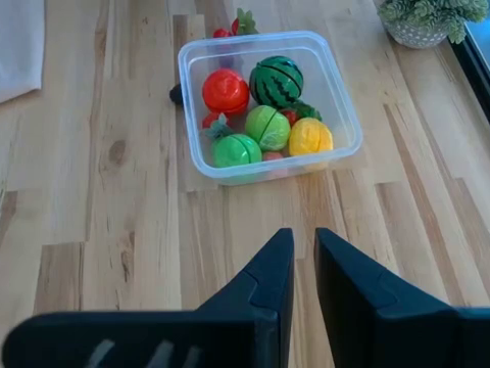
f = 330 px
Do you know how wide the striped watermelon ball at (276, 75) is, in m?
0.063

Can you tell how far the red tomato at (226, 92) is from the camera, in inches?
15.8

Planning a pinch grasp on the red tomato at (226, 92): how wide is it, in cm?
5.6

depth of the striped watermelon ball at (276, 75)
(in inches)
15.0

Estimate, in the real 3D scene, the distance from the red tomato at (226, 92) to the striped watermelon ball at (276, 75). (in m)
0.066

